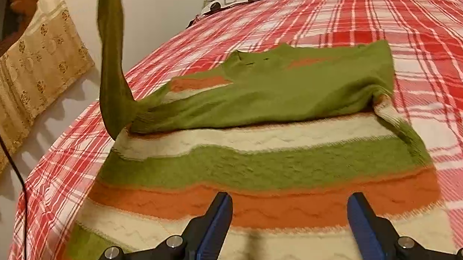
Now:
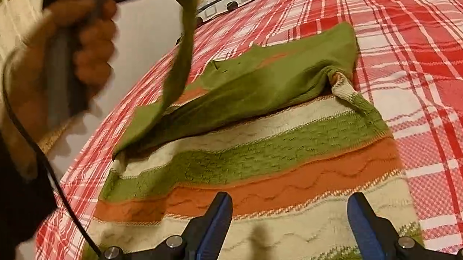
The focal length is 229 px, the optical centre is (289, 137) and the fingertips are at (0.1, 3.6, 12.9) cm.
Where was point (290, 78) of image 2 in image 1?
[331, 88]
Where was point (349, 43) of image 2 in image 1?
[388, 63]
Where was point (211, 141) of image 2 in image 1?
[239, 139]
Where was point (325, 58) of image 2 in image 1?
[370, 75]
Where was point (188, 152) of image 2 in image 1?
[210, 147]
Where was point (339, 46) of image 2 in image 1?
[379, 64]
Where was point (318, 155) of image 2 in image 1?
[364, 175]
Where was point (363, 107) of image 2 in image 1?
[409, 135]
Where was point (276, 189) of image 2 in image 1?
[321, 205]
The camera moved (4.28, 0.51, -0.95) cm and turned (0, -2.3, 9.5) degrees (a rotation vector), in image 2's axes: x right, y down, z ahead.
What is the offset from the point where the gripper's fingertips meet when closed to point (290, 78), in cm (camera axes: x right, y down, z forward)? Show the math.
Match in image 1: (331, 88)
Lens distortion: small
Corrected for the turn = (331, 88) rotated by (0, 2.3, -9.5) degrees = (332, 81)
Parallax in x = 332 - 290 = 42 px
Pixels from centre = 332 - 289 = 43 px
Depth = (focal length * move right - pixels from centre * move ahead) / parallax = (229 * 4.28 - 43 * (-0.95)) / 42 = (980.12 - (-40.85)) / 42 = 1020.97 / 42 = 24.3 cm
Right of the camera ~ 0.2 cm
Down from the camera ~ -6.5 cm
From the fingertips = (right, down, depth) - fingertips = (0.2, -6.5, 24.3) - (0.1, 3.6, 12.9) = (0.1, -10.1, 11.4) cm
Between the fingers? no
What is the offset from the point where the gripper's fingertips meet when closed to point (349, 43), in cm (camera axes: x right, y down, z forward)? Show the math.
Match in image 1: (388, 63)
Lens distortion: too large to triangulate
Depth by eye ~ 26.7 cm
Right of the camera ~ 7.7 cm
Down from the camera ~ -12.1 cm
From the fingertips = (right, down, depth) - fingertips = (7.7, -12.1, 26.7) - (0.1, 3.6, 12.9) = (7.6, -15.7, 13.8) cm
Between the fingers? no
